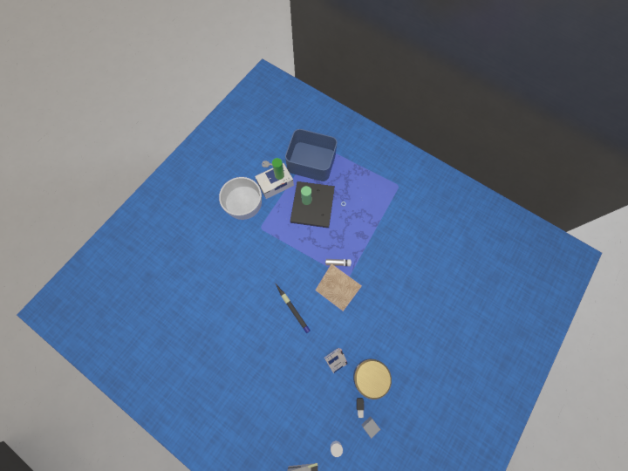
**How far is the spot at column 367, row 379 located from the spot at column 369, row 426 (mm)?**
97

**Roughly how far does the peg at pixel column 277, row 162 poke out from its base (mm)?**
68

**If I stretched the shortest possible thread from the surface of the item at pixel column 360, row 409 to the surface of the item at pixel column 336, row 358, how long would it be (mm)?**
73

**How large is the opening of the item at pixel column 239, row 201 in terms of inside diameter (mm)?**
104

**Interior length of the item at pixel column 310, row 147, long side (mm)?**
121

